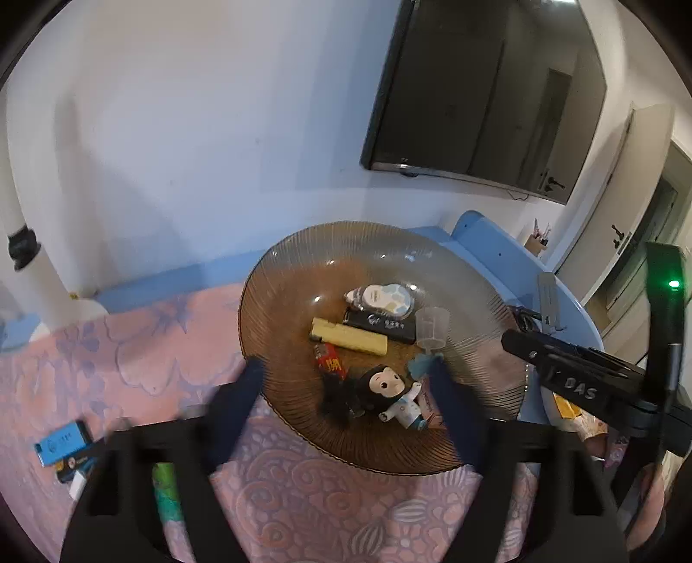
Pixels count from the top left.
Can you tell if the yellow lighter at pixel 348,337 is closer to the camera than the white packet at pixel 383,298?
Yes

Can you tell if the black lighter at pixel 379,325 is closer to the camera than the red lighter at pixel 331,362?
No

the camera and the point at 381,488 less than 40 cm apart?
Yes

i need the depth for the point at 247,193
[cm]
Approximately 29.1 cm.

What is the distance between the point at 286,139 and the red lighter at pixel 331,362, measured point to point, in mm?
Roughly 246 mm.

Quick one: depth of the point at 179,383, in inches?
It's roughly 7.6 in from the lens.

